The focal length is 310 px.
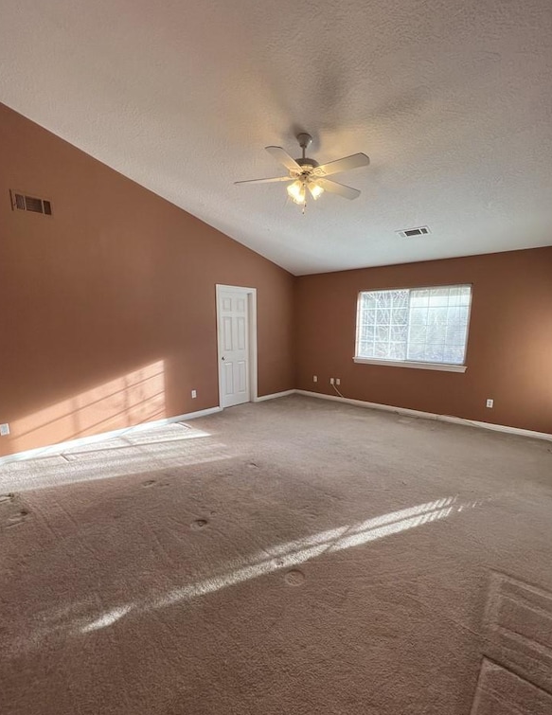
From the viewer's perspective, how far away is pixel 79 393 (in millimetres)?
3914

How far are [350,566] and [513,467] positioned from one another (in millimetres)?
2483

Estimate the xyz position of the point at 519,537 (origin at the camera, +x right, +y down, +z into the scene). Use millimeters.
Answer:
(1766, 1308, 2178)

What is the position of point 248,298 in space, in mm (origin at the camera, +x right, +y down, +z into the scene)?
(-502, -1079, 5897)

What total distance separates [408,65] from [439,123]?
1.83 feet

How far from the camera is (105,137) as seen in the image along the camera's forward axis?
137 inches

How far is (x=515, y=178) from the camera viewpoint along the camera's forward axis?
9.24 feet

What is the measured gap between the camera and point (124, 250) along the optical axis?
4.23m

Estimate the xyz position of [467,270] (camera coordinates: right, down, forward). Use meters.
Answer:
(2.80, -1.26, 4.55)

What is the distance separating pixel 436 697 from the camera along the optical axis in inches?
48.1

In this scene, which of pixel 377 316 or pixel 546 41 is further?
pixel 377 316

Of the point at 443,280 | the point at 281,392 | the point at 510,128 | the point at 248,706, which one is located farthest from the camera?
the point at 281,392

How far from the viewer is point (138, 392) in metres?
4.47

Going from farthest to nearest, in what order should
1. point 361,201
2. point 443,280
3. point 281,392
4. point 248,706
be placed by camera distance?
point 281,392 > point 443,280 > point 361,201 > point 248,706

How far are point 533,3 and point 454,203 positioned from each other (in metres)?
1.85

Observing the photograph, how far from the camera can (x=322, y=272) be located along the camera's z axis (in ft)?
20.3

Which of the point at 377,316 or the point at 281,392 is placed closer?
the point at 377,316

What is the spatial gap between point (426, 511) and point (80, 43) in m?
4.51

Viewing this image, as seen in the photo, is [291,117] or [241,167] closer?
[291,117]

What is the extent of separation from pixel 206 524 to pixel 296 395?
4.43 meters

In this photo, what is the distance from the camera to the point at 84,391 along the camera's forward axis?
396 centimetres

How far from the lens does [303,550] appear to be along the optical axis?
2.08 m

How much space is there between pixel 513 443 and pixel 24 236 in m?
6.25
